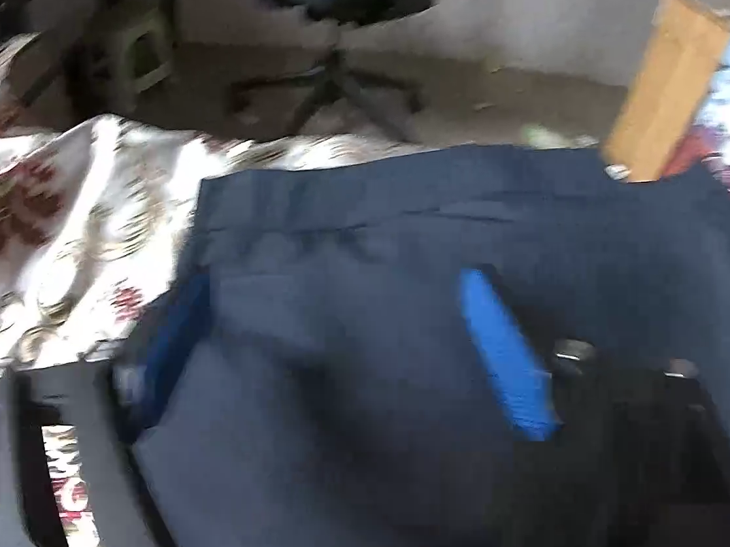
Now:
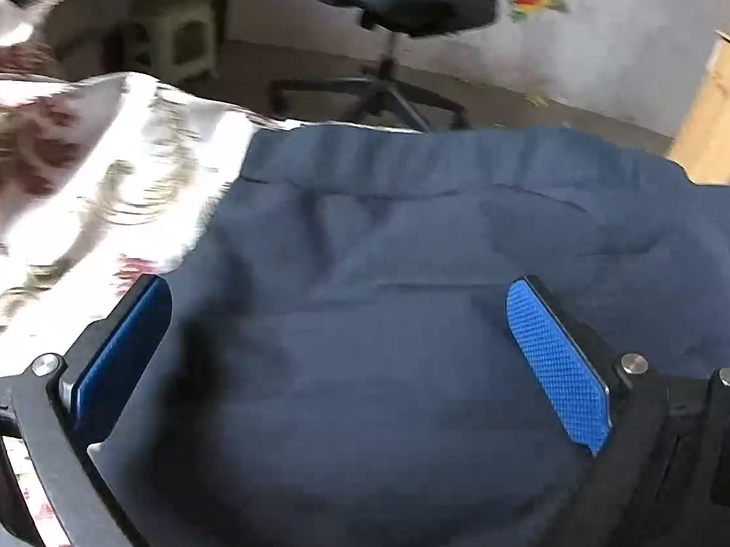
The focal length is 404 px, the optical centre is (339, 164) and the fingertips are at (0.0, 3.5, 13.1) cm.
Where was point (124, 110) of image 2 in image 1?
[95, 159]
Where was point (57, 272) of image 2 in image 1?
[66, 308]
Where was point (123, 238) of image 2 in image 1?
[114, 272]
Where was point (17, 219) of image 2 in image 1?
[24, 269]
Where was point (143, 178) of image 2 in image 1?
[122, 216]
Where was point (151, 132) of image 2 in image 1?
[120, 176]
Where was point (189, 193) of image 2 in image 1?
[162, 224]
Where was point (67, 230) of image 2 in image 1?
[66, 271]
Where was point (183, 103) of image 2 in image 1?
[145, 142]
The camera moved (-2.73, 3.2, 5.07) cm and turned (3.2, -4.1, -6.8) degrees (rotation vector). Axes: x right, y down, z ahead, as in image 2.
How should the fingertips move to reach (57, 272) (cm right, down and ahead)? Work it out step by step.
Same point in image 1: (66, 308)
Lens distortion: too large to triangulate
Depth by eye ≈ 20.2 cm
Right of the camera ≈ -17.7 cm
Down from the camera ≈ 6.8 cm
Offset = (right, down, depth) − fingertips = (-17.7, 6.8, 20.2) − (0.0, 3.5, 13.1) = (-17.7, 3.3, 7.1) cm
Between the fingers? no
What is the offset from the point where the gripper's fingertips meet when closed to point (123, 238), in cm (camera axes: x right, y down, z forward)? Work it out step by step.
Same point in image 1: (114, 272)
Lens distortion: too large to triangulate
Depth by eye ≈ 23.3 cm
Right of the camera ≈ -14.1 cm
Down from the camera ≈ 4.8 cm
Offset = (right, down, depth) − fingertips = (-14.1, 4.8, 23.3) − (0.0, 3.5, 13.1) = (-14.1, 1.3, 10.2) cm
Between the fingers? no
